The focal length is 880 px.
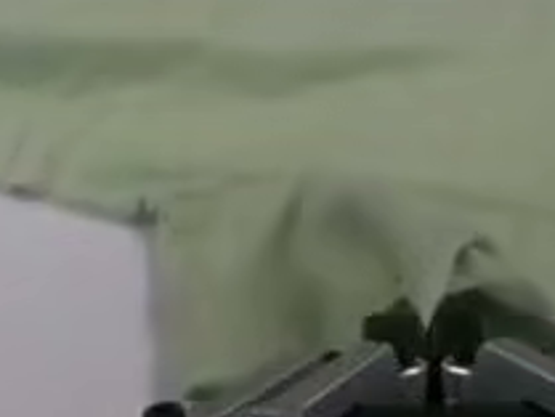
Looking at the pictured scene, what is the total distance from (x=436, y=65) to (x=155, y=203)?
162 millimetres

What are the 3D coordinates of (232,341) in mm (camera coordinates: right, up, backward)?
(-13, -41, -283)

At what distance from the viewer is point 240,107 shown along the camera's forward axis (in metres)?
0.404

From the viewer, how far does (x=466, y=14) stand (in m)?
0.467

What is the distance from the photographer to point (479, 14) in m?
0.467

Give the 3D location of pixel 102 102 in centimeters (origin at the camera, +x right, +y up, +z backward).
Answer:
(-7.7, 4.9, -41.0)

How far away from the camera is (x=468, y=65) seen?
1.386 ft

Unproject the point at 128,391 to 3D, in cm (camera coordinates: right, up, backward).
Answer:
(-4.3, -5.4, -27.8)

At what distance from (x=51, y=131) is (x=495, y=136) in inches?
7.51

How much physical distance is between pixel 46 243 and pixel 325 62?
158mm

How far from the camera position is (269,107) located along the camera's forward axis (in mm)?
403

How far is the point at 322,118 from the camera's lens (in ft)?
1.286

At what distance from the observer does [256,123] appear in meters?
0.391

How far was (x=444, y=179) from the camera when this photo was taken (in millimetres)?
343

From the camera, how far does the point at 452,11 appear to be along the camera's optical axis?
470 millimetres
